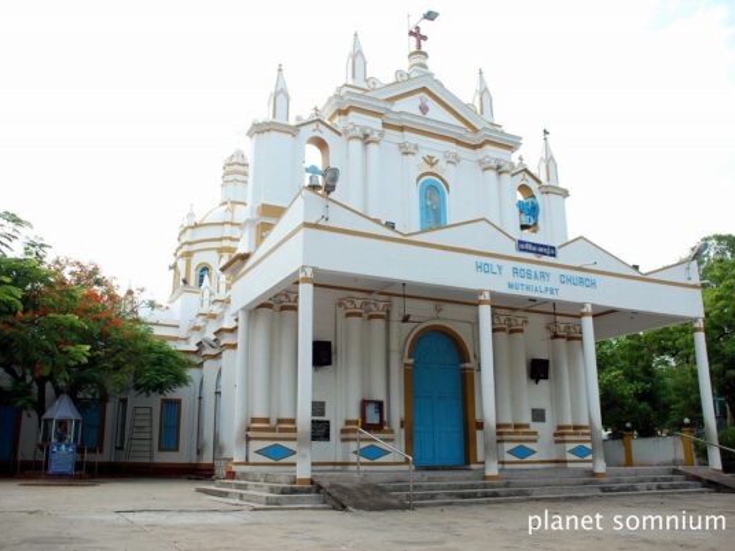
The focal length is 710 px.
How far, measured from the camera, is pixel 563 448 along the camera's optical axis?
59.6ft

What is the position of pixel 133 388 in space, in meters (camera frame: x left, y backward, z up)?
(7.96, -24.10, -3.84)

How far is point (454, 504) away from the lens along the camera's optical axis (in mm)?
12035

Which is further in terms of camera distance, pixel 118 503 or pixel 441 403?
pixel 441 403

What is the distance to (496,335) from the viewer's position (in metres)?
18.2

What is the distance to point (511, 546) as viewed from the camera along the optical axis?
24.5 feet

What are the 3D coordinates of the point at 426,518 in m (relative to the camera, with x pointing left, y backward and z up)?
(-0.84, -10.03, -3.45)

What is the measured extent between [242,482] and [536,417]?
8.36 meters

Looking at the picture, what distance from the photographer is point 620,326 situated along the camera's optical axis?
63.7 ft

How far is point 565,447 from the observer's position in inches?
715

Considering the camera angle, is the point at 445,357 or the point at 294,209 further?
the point at 445,357

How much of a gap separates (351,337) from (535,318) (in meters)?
5.69

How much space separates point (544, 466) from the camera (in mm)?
17862

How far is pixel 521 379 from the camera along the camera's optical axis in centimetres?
1793

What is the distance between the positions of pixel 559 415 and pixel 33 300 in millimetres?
14072

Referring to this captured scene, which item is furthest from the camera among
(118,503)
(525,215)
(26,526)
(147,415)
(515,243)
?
(147,415)

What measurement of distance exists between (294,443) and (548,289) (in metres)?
6.46

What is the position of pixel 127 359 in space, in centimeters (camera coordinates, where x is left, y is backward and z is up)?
(745, -2190, -259)

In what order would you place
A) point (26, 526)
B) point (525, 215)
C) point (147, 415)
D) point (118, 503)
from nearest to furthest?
point (26, 526) < point (118, 503) < point (525, 215) < point (147, 415)

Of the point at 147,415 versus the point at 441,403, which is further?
the point at 147,415

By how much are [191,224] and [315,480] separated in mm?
27867

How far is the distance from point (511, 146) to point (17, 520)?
49.3 ft

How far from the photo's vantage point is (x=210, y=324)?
78.3ft
